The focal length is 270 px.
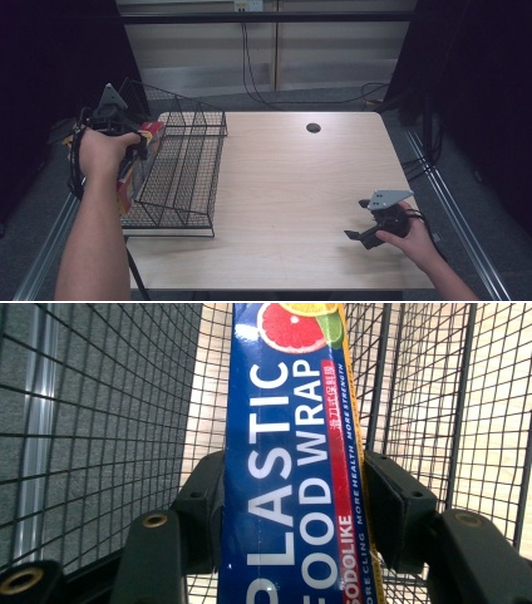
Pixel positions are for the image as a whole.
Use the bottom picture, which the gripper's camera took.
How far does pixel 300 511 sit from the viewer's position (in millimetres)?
80

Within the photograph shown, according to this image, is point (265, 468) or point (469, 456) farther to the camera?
point (469, 456)

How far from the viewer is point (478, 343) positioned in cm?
30.0

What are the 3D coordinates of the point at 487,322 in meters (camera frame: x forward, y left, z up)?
(0.300, -0.245, 0.146)

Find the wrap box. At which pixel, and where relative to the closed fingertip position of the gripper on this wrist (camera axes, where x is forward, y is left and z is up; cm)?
(295, 466), offset (-3.0, 0.1, 0.3)

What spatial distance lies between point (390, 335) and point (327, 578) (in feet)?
0.99

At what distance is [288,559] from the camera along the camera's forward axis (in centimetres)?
7.6

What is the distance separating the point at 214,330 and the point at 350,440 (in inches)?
10.13

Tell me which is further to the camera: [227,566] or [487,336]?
[487,336]

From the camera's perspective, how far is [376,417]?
5.08 inches

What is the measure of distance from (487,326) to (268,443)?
0.35m

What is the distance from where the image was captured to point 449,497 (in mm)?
154

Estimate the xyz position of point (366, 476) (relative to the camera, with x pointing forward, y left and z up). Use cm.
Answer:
(8.5, -3.1, -0.7)

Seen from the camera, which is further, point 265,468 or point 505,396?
point 505,396

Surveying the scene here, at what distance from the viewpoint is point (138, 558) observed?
0.181ft

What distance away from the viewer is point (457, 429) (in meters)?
0.15

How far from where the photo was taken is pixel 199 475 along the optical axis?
8.2 cm
